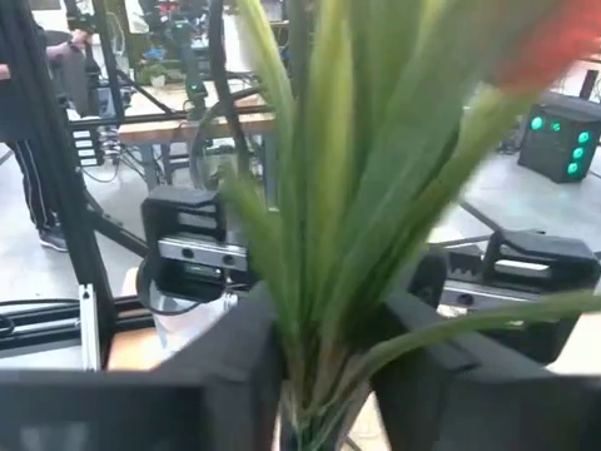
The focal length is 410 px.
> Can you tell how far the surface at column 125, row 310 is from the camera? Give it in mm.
Approximately 708mm.
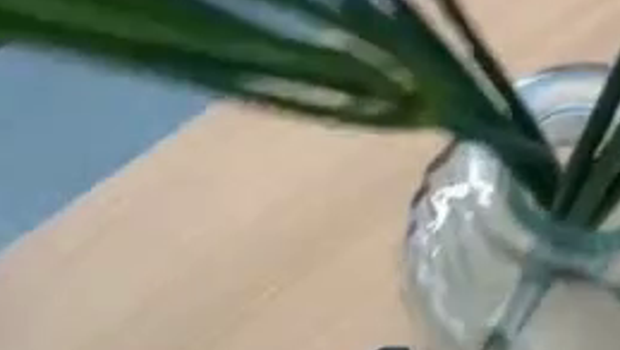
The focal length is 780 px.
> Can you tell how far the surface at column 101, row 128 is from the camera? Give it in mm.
Approximately 1501mm.
